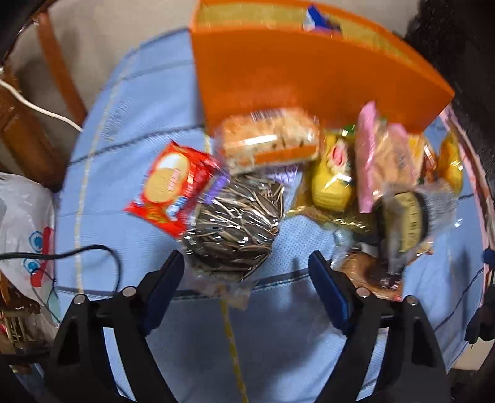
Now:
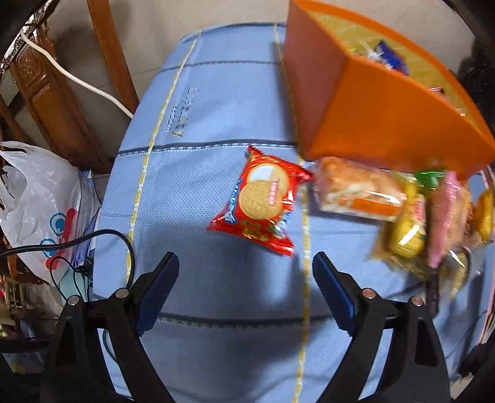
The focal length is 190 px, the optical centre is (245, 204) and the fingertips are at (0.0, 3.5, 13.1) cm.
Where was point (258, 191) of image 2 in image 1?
[162, 178]
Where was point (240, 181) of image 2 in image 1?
[150, 169]
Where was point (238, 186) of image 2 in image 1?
[148, 173]
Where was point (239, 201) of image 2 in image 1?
[146, 187]
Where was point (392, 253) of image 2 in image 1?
[313, 206]
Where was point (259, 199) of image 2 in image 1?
[161, 185]
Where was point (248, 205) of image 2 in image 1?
[153, 191]
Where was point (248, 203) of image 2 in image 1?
[153, 189]
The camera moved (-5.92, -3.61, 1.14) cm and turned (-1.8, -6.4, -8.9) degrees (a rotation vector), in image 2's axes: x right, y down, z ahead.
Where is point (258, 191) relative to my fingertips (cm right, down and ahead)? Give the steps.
Same point in image 1: (162, 178)
Lens distortion: too large to triangulate
Depth by eye ≈ 14.0 cm
Right of the camera = (x − centre x) × depth / focal length = (258 − 245) × 14.0 / 190 = 1.0 cm
Down from the camera = (y − centre y) × depth / focal length = (191 − 204) × 14.0 / 190 = -1.0 cm
Offset = (right, down, depth) − fingertips = (1.0, -1.0, 14.0) − (0.0, 3.5, 13.1) = (1.0, -4.5, 0.9) cm
If I closed now, would that point be between the fingertips? no
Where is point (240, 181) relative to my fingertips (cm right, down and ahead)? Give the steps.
Same point in image 1: (150, 169)
Lens distortion: too large to triangulate
Depth by eye ≈ 14.7 cm
Right of the camera = (x − centre x) × depth / focal length = (240 − 245) × 14.7 / 190 = -0.4 cm
Down from the camera = (y − centre y) × depth / focal length = (181 − 204) × 14.7 / 190 = -1.8 cm
Offset = (right, down, depth) − fingertips = (-0.4, -1.8, 14.7) − (0.0, 3.5, 13.1) = (-0.4, -5.3, 1.6) cm
If I closed now, would that point be between the fingertips? no
